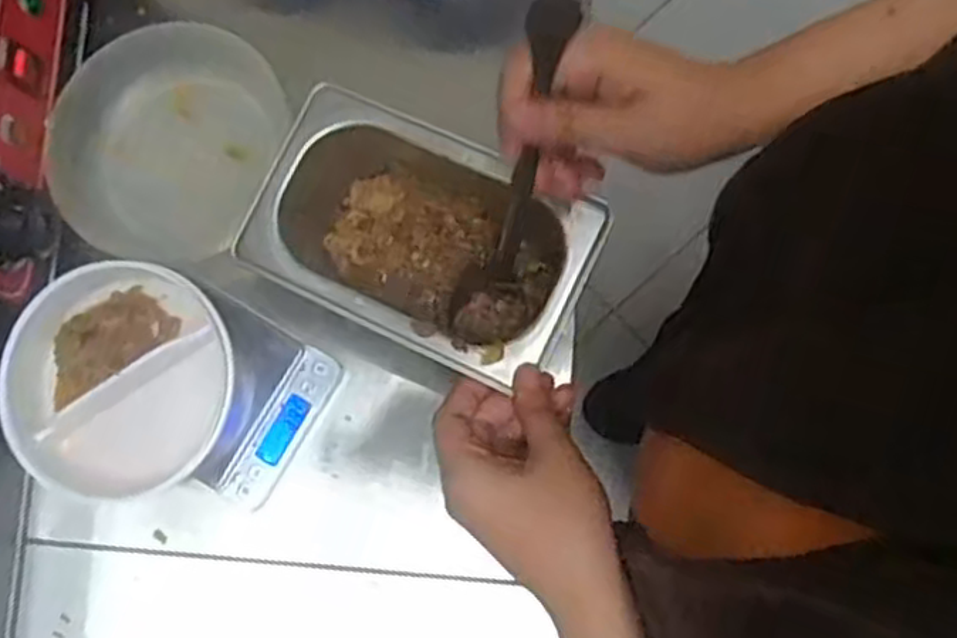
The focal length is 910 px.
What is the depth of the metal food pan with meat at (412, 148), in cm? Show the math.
Opposite edges: (267, 174), (573, 314)
Real size: about 19.0 cm
Apparent size = sqrt((573 - 267)^2 + (314 - 174)^2) = 337 px
Distance = focal length * real size / apparent size = 910 * 19.0 / 337 = 51.3 cm
